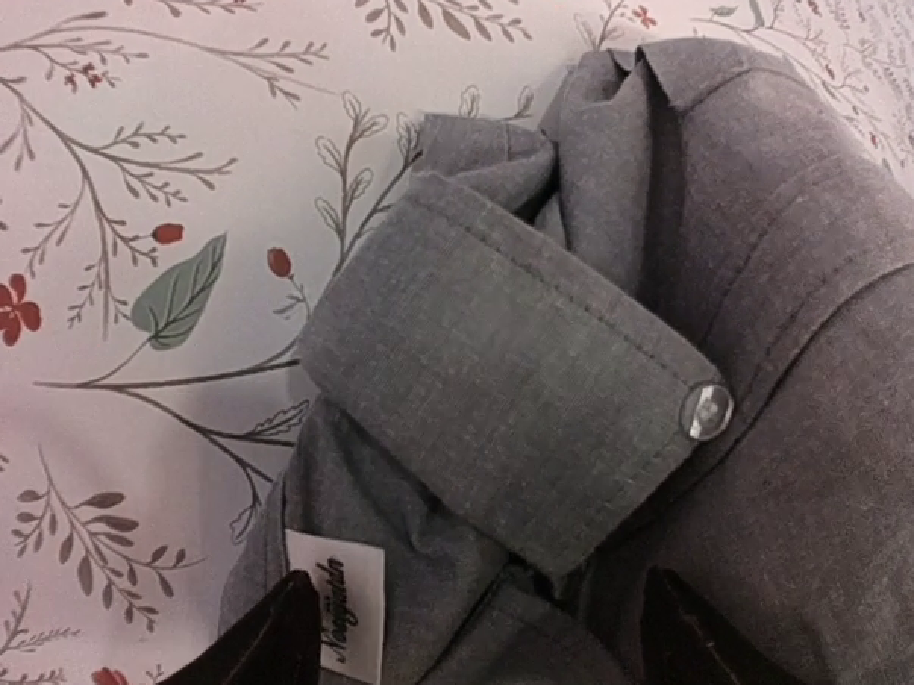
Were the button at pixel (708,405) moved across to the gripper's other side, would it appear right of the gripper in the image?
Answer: No.
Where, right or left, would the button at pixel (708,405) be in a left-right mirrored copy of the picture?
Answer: Left.
